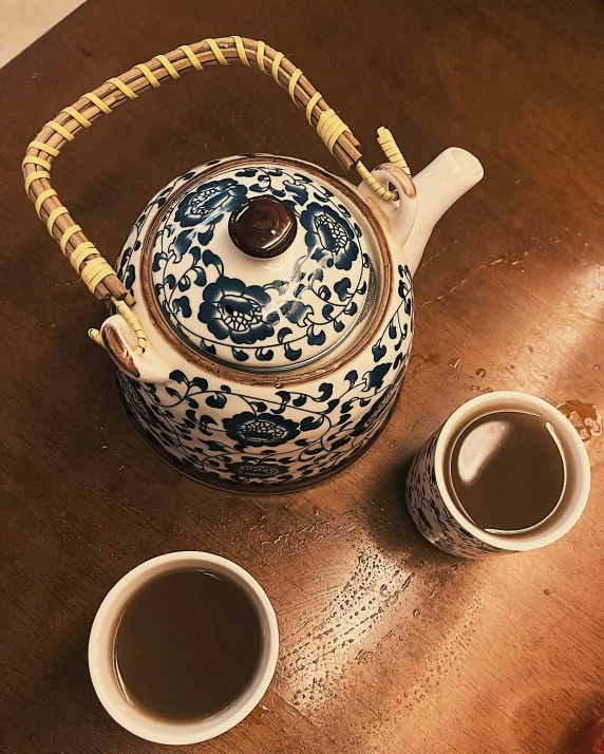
> What distance separates the blue patterned cup at (x=455, y=520) from the woven bamboo handle at (x=153, y=80) in cm? Answer in JSON.
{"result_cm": 21.3}
> Tell me if the cup of tea at (x=184, y=648) would slide into a 3.9 cm opening without touching the sides. Answer in JSON.
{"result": false}
> What would you say the width of the teapot at (x=258, y=286) is in cm? Answer in JSON.
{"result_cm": 17.1}
> Which object has the greater depth, the teapot lid or the cup of tea at (x=184, y=648)? Answer in JSON.
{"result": "cup of tea"}
